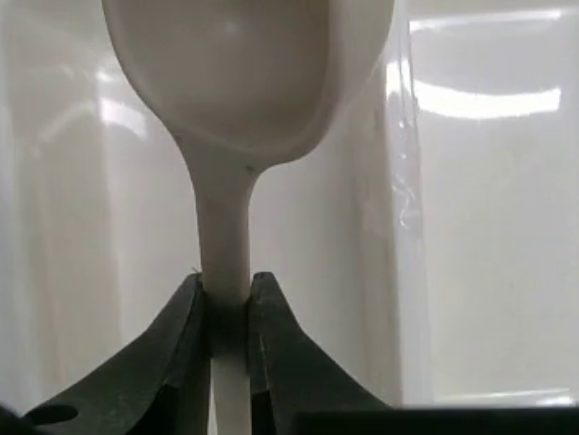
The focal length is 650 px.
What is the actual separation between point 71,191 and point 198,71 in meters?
0.173

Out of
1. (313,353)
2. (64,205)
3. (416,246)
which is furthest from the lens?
(64,205)

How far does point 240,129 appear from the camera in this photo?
114 millimetres

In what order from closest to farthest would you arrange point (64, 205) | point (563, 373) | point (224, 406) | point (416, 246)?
point (224, 406) → point (416, 246) → point (64, 205) → point (563, 373)

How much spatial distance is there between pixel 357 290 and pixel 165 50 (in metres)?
0.221

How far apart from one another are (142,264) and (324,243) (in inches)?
3.56

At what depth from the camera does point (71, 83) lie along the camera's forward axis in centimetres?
27.6

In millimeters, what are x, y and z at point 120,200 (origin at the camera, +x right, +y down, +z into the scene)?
(-83, -9, 316)

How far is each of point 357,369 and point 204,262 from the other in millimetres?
212

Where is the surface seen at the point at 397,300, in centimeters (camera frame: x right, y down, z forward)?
(3.7, 2.9, 23.0)

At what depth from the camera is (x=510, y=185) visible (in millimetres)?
316

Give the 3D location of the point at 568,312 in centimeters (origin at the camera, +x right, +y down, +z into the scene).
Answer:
(13.5, 4.6, 32.2)

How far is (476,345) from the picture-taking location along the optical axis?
324 mm

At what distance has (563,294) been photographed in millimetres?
321

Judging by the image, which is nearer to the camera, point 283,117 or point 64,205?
point 283,117

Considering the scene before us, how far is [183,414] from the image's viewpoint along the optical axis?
0.092m

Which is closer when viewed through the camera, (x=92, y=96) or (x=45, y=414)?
(x=45, y=414)

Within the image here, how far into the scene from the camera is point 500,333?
12.73 inches

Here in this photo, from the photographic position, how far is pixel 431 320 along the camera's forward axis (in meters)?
0.323

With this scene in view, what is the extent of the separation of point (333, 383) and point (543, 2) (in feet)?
0.870

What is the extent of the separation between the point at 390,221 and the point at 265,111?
12.4 centimetres

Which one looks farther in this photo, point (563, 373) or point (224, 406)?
point (563, 373)

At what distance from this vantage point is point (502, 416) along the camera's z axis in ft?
0.112
